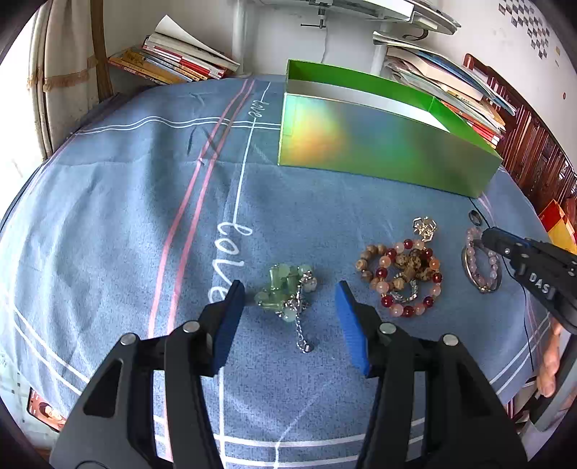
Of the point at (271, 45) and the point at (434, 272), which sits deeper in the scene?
The point at (271, 45) is deeper.

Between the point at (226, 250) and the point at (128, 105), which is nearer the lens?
The point at (226, 250) is closer to the camera.

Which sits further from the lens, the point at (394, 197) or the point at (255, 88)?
The point at (255, 88) lies farther out.

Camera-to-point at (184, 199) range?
Looks like 6.5 inches.

